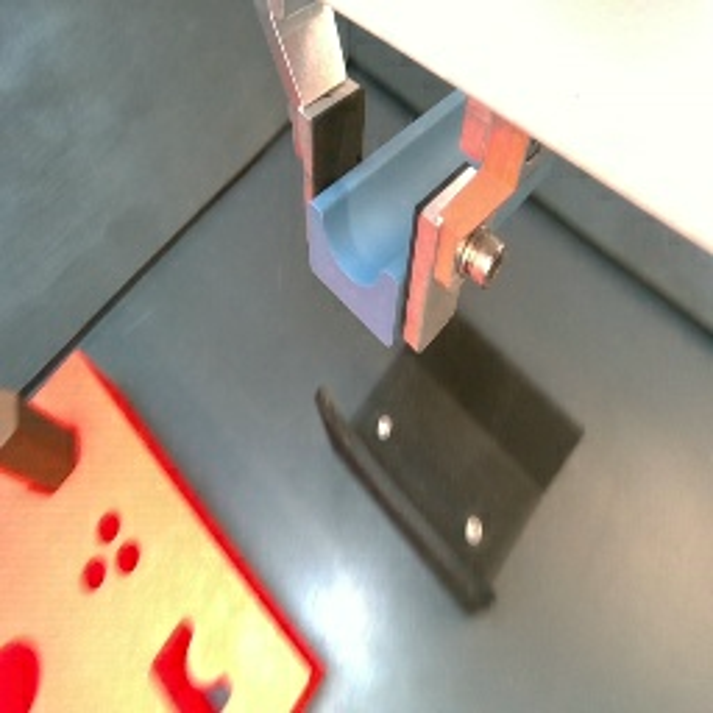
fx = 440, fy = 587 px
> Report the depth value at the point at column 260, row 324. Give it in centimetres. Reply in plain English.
The point at column 260, row 324 is at a depth of 35.2 centimetres.
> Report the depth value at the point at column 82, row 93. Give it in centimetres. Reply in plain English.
The point at column 82, row 93 is at a depth of 33.9 centimetres.
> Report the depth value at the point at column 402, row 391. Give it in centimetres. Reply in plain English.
The point at column 402, row 391 is at a depth of 31.2 centimetres.
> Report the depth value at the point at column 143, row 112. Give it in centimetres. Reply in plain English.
The point at column 143, row 112 is at a depth of 35.9 centimetres.
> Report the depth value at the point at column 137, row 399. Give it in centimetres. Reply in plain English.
The point at column 137, row 399 is at a depth of 34.2 centimetres.
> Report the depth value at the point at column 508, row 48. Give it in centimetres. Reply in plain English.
The point at column 508, row 48 is at a depth of 7.1 centimetres.
